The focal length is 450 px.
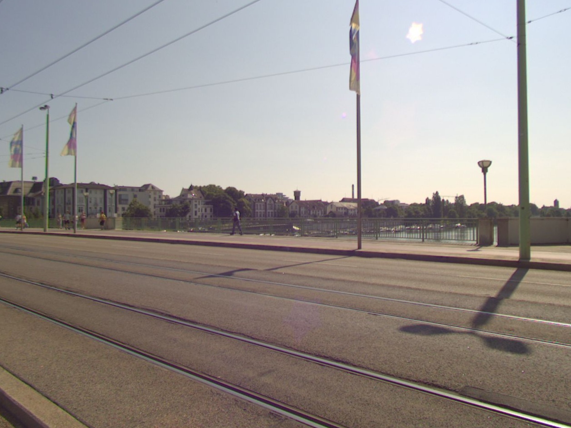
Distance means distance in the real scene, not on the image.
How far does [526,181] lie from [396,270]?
514cm

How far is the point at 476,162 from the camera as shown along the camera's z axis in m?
18.6

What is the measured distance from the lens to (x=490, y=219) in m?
18.4

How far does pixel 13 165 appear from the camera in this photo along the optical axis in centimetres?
4343

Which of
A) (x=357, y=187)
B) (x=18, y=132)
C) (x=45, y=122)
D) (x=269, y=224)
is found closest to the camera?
(x=357, y=187)

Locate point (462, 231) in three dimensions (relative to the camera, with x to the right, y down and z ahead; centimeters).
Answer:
(770, 74, 1949)

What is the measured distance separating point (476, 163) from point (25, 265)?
1666 centimetres

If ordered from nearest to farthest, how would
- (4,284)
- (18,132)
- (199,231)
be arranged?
(4,284) < (199,231) < (18,132)

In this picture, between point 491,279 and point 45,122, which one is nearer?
point 491,279

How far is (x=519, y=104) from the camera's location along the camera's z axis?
1347 centimetres

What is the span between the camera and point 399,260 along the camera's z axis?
49.8ft

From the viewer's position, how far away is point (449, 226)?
19.8 m

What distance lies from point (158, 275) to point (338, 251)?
8695 millimetres

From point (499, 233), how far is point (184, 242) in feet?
50.8

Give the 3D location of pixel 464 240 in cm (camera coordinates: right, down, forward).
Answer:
(775, 111, 1933)

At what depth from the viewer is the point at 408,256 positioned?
50.6 ft

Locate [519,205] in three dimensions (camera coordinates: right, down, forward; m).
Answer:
(7.10, -0.26, 13.46)

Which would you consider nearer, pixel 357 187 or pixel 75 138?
pixel 357 187

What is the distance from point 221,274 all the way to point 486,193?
1310cm

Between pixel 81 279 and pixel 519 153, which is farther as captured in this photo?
pixel 519 153

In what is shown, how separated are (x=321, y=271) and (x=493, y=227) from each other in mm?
10441

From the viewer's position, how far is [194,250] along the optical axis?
792 inches

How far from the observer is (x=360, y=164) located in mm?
17583
